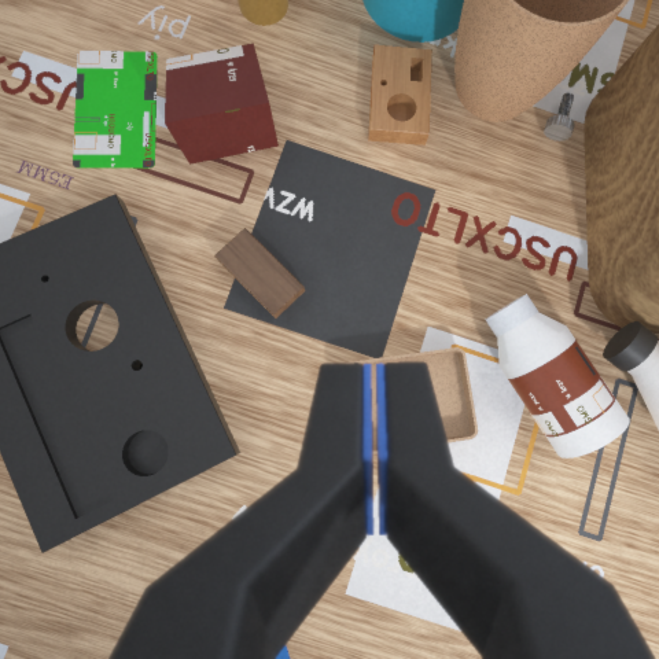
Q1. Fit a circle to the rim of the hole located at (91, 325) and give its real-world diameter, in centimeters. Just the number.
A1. 3.2

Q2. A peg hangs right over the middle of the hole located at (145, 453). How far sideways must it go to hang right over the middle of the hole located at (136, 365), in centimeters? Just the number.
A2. 5.4

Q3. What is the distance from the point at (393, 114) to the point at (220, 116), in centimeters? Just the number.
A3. 12.3

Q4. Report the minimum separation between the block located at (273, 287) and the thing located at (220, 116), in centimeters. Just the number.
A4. 5.7

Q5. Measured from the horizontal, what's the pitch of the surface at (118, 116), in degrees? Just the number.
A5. 0

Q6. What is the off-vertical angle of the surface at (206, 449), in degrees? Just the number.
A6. 90

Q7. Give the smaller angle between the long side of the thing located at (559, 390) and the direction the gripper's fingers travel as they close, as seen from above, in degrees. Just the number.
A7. 58

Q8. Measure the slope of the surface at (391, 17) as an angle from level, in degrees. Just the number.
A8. 90

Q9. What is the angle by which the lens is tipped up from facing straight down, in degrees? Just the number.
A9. 8

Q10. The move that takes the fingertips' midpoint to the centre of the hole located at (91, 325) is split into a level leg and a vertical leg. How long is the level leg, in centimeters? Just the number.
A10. 16.4

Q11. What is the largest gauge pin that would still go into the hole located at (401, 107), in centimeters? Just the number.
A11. 2.0

